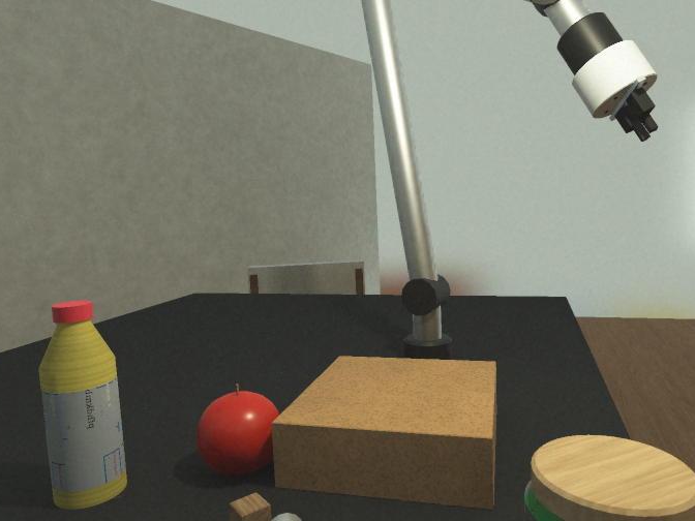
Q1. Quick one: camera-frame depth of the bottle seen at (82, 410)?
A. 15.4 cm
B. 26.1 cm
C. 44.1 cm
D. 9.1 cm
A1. C. 44.1 cm

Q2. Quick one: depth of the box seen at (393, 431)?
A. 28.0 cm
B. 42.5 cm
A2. B. 42.5 cm

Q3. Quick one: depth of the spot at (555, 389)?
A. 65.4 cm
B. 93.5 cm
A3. A. 65.4 cm

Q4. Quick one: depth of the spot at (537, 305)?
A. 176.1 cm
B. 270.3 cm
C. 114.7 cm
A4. C. 114.7 cm

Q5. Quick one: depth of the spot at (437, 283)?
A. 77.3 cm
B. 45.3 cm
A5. A. 77.3 cm

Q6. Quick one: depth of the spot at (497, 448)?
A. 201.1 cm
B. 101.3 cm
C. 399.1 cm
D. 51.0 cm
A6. D. 51.0 cm

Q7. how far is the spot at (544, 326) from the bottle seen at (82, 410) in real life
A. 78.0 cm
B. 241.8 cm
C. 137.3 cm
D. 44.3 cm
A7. A. 78.0 cm

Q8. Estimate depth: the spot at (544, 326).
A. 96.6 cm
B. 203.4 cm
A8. A. 96.6 cm

